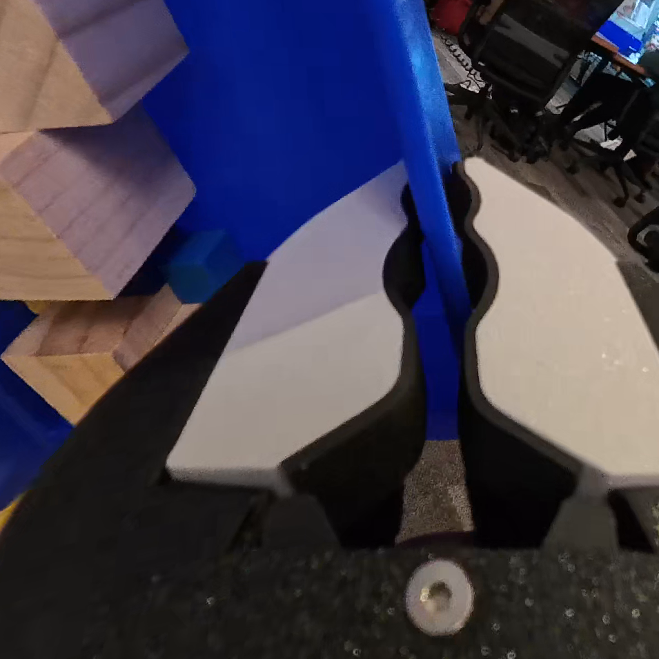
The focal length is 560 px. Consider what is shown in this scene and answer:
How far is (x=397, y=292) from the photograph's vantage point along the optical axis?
95mm

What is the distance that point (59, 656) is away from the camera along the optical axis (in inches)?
2.38

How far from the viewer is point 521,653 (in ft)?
0.165

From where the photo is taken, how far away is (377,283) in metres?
0.091

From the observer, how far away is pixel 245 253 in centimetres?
21.6

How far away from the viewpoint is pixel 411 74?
0.278 feet
